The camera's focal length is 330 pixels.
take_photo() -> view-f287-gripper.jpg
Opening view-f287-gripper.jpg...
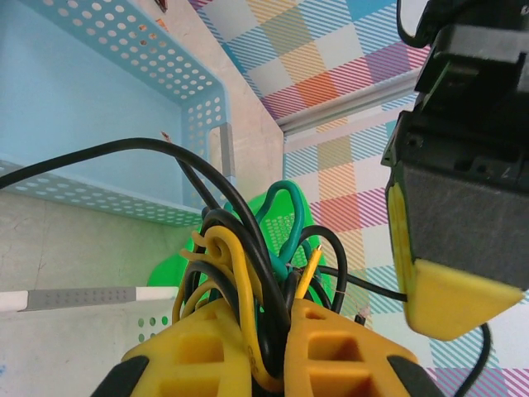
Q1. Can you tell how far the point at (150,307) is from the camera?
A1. Looks like 32.0 cm.

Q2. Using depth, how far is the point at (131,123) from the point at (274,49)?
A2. Close to 45.4 cm.

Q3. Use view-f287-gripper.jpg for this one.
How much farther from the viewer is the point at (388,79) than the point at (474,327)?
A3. It's 66.8 cm deeper.

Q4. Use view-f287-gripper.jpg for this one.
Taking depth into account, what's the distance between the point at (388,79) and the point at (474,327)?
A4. I'd say 78.4 cm.

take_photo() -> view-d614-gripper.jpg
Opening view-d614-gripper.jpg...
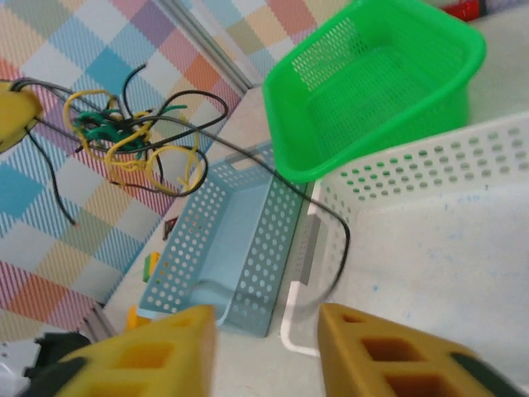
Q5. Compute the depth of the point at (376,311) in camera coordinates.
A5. About 33.7 cm from the camera.

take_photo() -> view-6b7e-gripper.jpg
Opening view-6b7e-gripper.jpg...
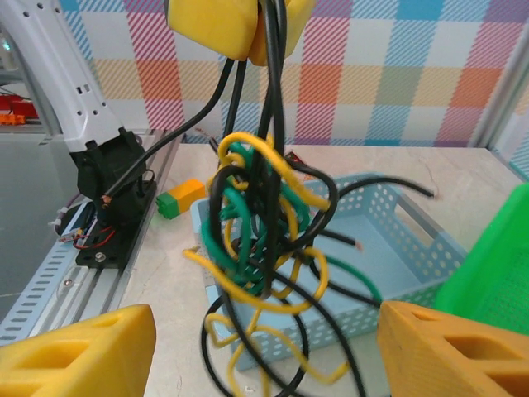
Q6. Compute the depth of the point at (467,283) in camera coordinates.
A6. The camera is 32.7 cm from the point at (467,283).

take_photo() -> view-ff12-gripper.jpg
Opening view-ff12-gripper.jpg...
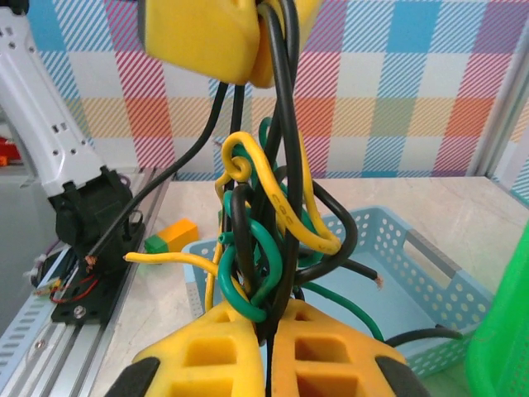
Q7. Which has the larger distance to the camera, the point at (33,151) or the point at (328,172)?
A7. My answer is the point at (328,172).

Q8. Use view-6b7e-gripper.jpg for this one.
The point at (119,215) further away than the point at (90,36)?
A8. No.

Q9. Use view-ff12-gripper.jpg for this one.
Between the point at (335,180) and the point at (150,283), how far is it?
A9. approx 43.4 cm

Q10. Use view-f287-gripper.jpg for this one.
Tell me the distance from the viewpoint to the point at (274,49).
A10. Looks like 73.4 cm.

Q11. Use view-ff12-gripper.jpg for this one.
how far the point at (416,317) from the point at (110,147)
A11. The distance is about 66.9 cm.

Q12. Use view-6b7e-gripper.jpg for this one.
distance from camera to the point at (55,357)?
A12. I'd estimate 7.3 cm.

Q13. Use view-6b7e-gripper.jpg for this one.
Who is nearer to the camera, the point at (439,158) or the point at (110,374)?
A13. The point at (110,374), by the look of it.

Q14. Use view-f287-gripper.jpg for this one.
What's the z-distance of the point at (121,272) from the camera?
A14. About 34.6 cm from the camera.

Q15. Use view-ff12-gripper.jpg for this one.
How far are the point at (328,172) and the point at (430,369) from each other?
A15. Around 50.5 cm.

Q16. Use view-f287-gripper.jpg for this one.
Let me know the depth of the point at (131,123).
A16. I'd estimate 40.4 cm.

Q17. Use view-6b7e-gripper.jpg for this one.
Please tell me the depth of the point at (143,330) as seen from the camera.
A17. Depth: 8.7 cm.

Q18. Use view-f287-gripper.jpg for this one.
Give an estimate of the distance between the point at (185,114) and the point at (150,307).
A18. About 28.8 cm.

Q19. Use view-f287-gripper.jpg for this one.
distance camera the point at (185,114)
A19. I'd say 48.7 cm.

